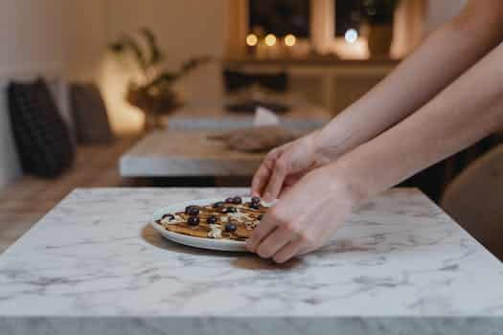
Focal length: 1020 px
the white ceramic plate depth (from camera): 1.8 meters
